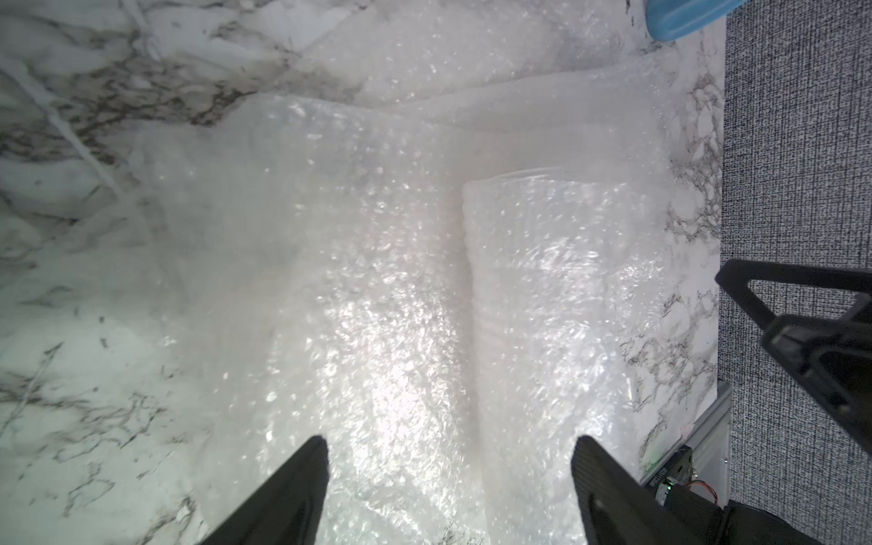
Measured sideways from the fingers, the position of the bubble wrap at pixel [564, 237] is 6.5 centimetres right.
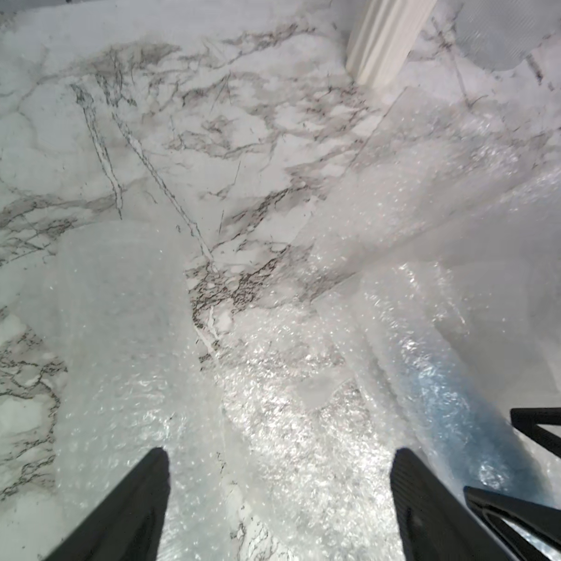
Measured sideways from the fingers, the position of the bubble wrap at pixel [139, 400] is 7.8 centimetres left.
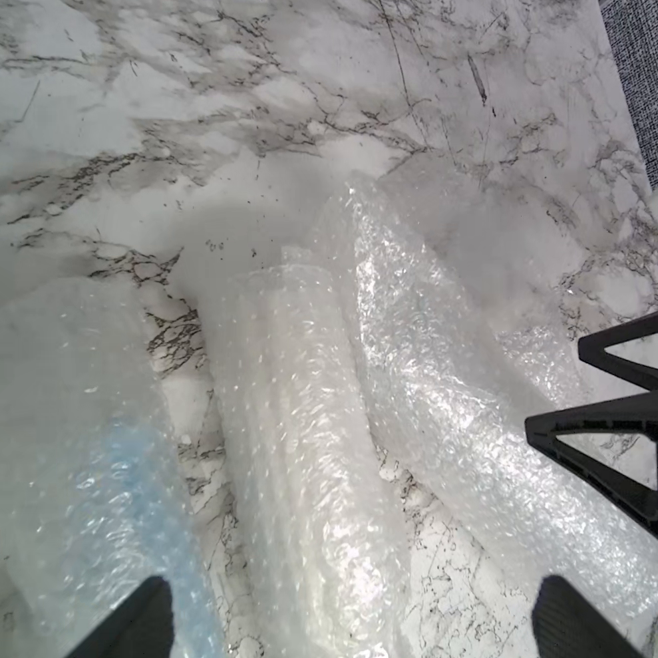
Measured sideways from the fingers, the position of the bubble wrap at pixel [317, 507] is 1.3 centimetres left.
